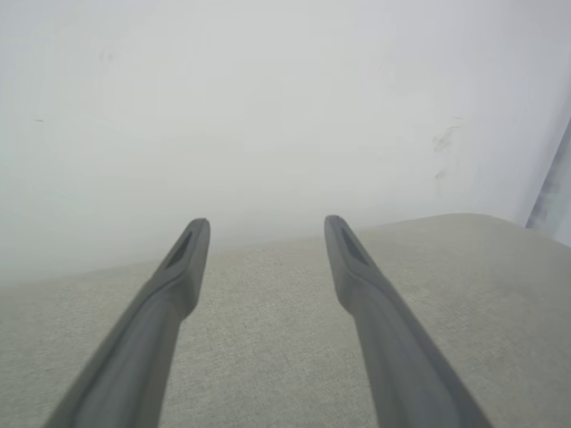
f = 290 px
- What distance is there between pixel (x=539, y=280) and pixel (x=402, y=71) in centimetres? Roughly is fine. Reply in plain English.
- It's about 46 centimeters.
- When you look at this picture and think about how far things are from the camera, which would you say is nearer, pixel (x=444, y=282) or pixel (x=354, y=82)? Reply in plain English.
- Pixel (x=444, y=282), by the look of it.
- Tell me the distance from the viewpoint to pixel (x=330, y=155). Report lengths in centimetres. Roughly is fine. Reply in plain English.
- Roughly 63 centimeters from the viewpoint.
